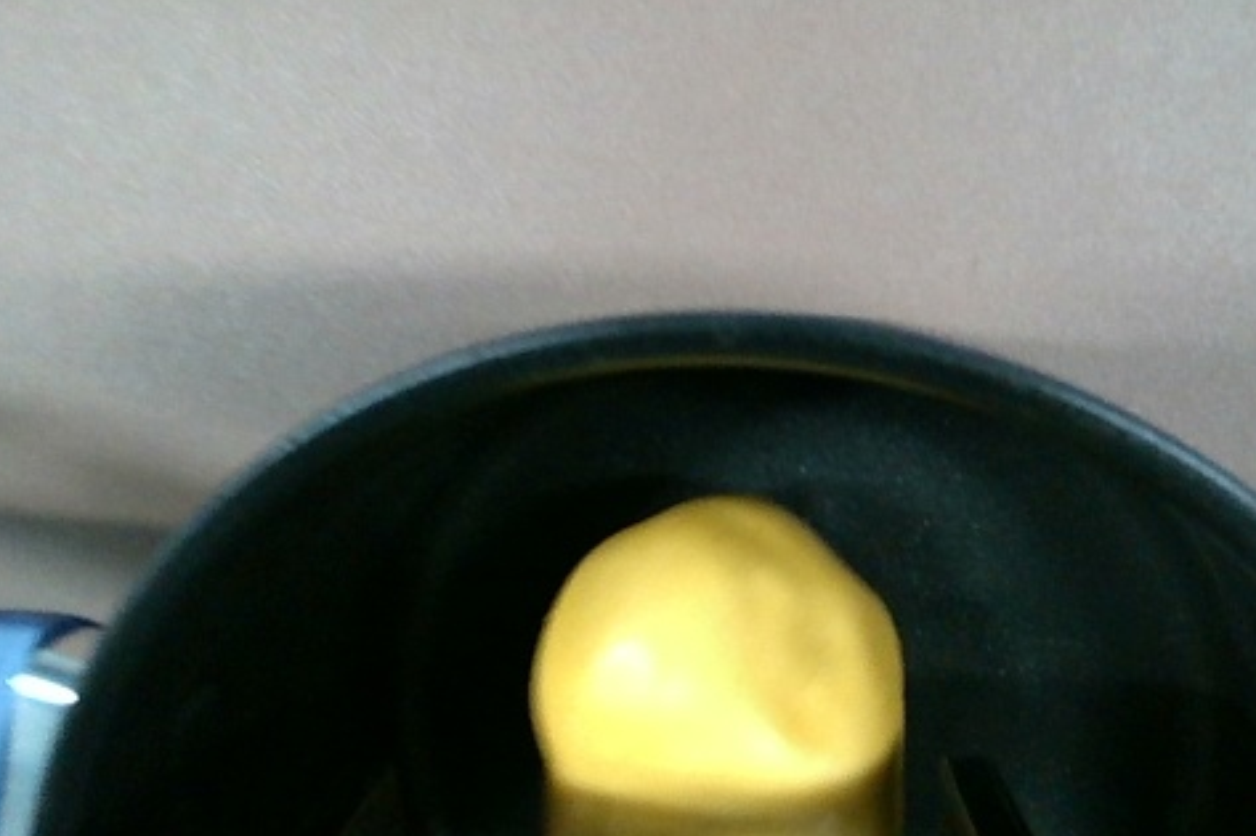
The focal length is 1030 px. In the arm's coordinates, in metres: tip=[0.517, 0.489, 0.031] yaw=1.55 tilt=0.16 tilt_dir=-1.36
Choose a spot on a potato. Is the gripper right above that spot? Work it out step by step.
Potato: at (720, 747)
Where the gripper would land: (671, 789)
Gap right in the picture ≈ 0.013 m
Gap up in the picture ≈ 0.021 m
Picture right, in the arm's axes = (cos(yaw), sin(yaw)) = (cos(1.55), sin(1.55)) = (0.021, 1.000)
Picture up, in the arm's axes = (-sin(yaw), cos(yaw)) = (-1.000, 0.021)
Move = gap right × picture right + gap up × picture up = 0.013 × (0.021, 1.000) + 0.021 × (-1.000, 0.021) = (-0.021, 0.013) m
Target = tip + move = (0.517, 0.489) + (-0.021, 0.013) = (0.496, 0.502) m
Length of the move = √((-0.021)² + 0.013²) = 0.025 m
Lined up (within 0.02 m)? 0.025 ≥ 0.02, so no
